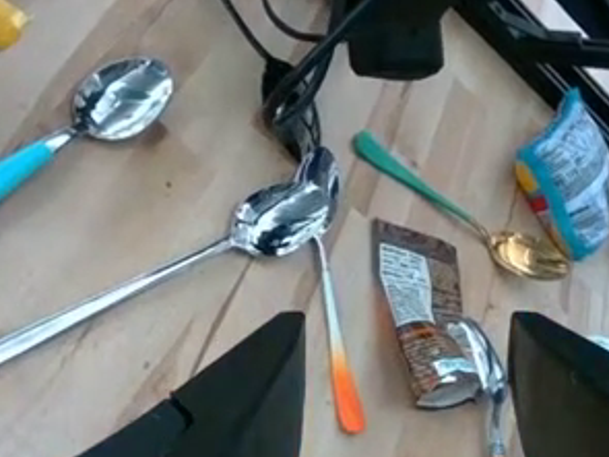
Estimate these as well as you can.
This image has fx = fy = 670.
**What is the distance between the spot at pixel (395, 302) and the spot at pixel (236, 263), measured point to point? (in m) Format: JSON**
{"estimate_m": 0.111}

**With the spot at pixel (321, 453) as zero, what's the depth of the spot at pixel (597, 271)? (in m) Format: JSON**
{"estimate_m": 0.235}

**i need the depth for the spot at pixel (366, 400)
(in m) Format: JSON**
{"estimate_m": 0.393}

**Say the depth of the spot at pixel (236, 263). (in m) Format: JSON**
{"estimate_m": 0.377}

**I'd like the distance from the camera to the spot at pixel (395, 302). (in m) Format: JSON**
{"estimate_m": 0.425}

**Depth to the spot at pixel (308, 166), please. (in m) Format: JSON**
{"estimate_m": 0.410}

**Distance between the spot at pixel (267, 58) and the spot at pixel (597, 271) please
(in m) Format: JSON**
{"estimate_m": 0.369}

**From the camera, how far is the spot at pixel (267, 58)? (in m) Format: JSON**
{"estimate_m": 0.431}

